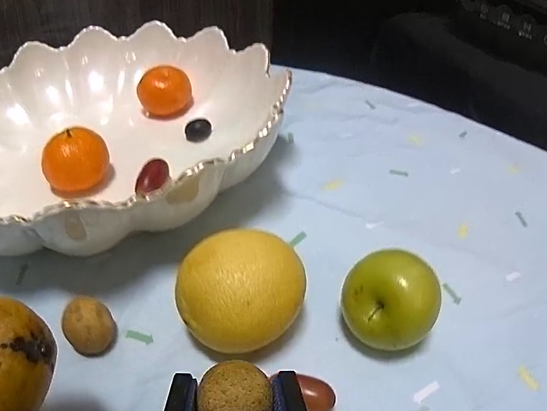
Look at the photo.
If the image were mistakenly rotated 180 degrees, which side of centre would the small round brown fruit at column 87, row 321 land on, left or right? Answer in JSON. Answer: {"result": "right"}
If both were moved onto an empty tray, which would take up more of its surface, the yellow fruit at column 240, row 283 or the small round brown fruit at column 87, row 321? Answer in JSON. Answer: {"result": "the yellow fruit"}
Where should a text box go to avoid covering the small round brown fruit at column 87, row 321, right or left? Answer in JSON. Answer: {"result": "right"}
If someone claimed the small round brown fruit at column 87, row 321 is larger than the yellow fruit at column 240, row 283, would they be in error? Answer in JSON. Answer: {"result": "yes"}
